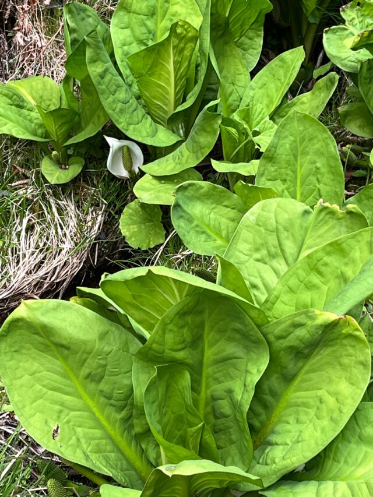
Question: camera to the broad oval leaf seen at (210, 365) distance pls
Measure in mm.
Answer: 1255 millimetres or so.

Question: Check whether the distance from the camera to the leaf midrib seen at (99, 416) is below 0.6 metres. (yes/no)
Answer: No.

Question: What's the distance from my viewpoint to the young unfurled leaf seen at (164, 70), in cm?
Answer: About 172.8 centimetres from the camera.

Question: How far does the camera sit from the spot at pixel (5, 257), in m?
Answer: The camera is 1.804 metres from the spot at pixel (5, 257).

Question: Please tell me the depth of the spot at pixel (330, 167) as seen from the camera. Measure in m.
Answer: Approximately 1.531 metres.

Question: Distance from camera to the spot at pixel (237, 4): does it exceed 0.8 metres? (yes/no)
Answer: Yes.

